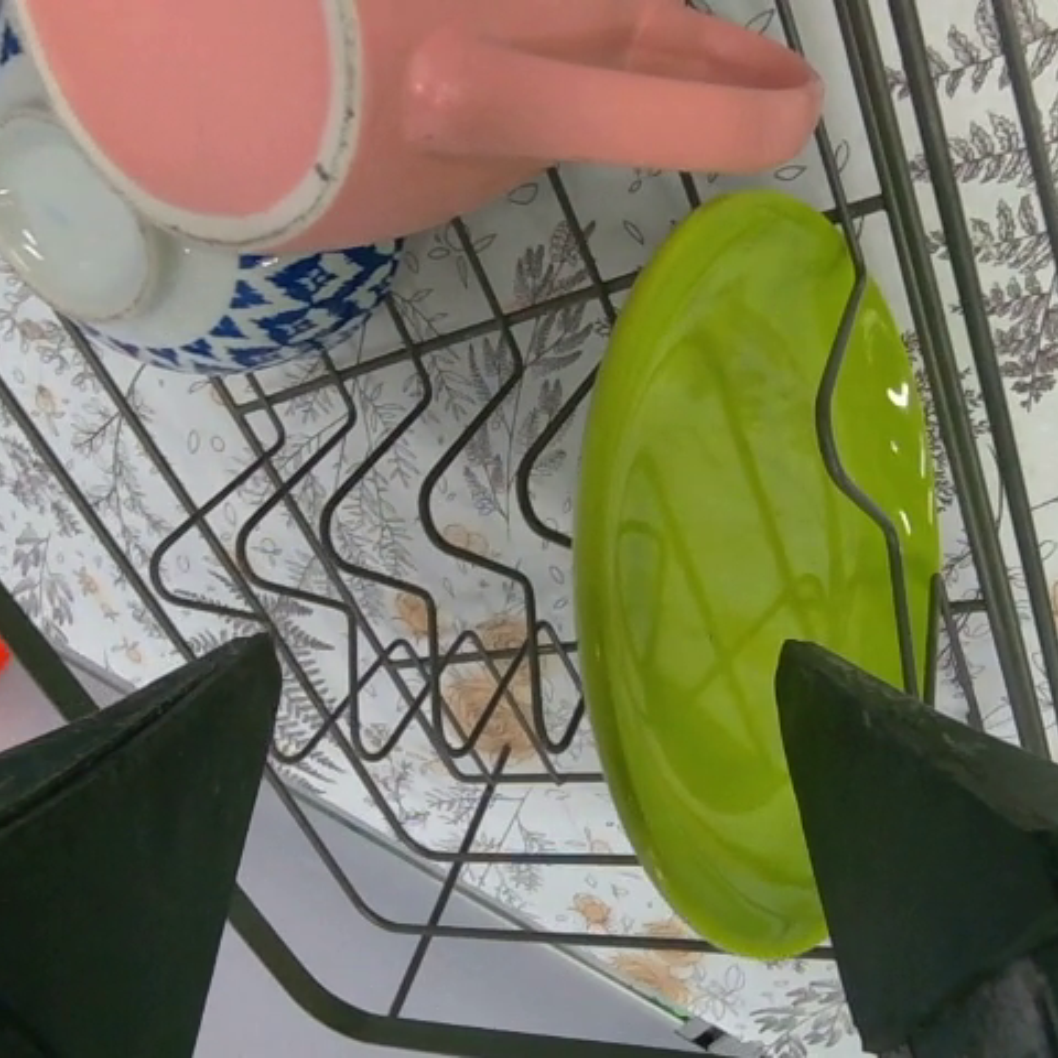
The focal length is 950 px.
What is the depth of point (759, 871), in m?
0.176
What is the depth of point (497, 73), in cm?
12.5
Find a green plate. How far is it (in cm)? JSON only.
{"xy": [732, 563], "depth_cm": 18.6}
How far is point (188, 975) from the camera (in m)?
0.113
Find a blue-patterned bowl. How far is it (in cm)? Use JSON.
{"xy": [208, 309], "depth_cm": 22.6}
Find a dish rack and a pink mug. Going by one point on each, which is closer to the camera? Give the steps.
Dish rack: at (902, 122), depth ≈ 21.1 cm
Pink mug: at (305, 126), depth ≈ 12.4 cm
Compare the depths: 12.4 < 21.1
Closer to the camera: pink mug
